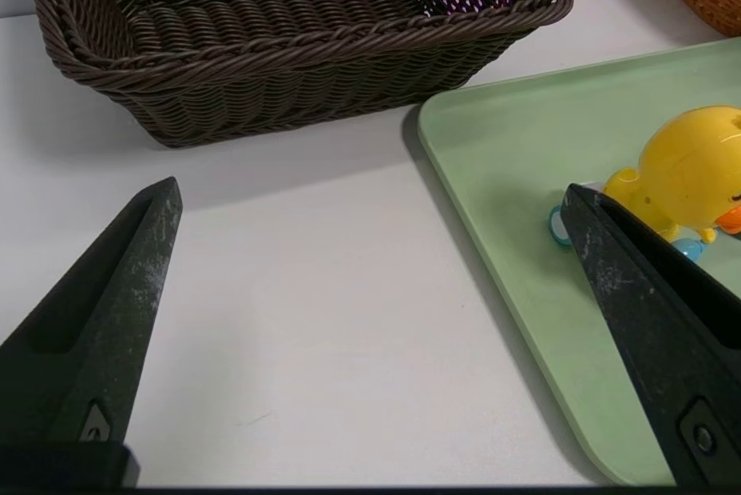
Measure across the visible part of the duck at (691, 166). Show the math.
Physical span ≈ 5.6 cm
Endpoints: (691, 109), (691, 229)
Apparent span = 229 - 109 = 120 px
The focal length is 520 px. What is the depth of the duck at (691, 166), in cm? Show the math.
Depth = focal length * physical span / apparent span = 520 * 5.6 / 120 = 24.3 cm
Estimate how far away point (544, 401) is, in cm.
27.3
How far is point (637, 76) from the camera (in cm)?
41.6
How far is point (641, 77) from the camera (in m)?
0.41
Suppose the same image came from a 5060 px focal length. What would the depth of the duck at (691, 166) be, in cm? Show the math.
Depth = focal length * physical span / apparent span = 5060 * 5.6 / 120 = 236.1 cm
